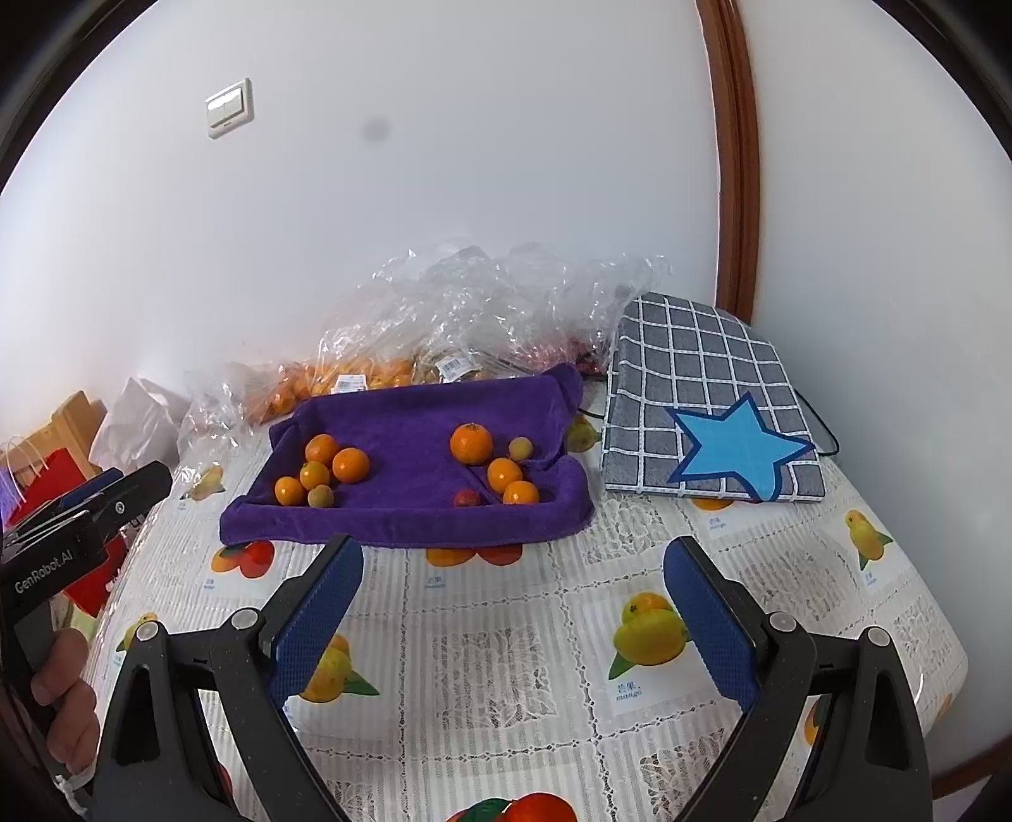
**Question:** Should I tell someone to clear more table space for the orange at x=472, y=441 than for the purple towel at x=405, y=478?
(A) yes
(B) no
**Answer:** B

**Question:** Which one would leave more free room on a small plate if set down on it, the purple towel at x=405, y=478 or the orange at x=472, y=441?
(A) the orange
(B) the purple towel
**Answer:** A

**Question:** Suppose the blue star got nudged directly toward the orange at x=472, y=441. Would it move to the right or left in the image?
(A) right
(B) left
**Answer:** B

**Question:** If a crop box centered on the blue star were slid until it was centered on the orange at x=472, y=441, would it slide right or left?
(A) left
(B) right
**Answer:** A

